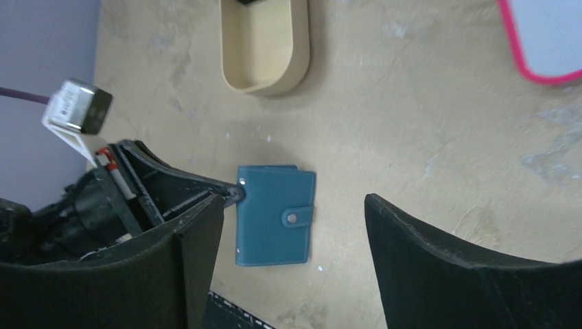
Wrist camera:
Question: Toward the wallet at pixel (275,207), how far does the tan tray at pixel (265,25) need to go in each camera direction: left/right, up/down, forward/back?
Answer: 1.6 centimeters to the right, 21.9 centimeters down and 4.8 centimeters back

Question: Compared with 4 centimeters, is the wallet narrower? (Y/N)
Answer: N

